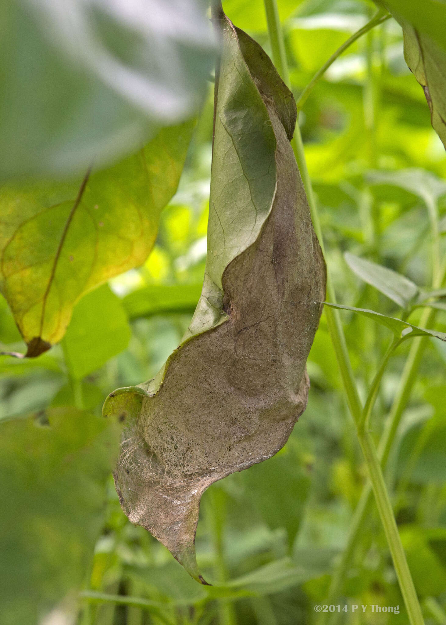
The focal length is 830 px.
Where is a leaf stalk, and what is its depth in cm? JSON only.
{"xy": [338, 52], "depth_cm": 16.8}
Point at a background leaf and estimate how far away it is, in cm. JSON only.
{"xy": [95, 332], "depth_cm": 22.9}
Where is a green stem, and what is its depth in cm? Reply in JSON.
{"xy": [383, 452], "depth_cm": 21.1}
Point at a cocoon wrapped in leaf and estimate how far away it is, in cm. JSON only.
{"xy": [231, 316], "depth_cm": 14.1}
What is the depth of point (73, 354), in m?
0.234
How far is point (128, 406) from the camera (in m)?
0.150
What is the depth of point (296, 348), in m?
0.149
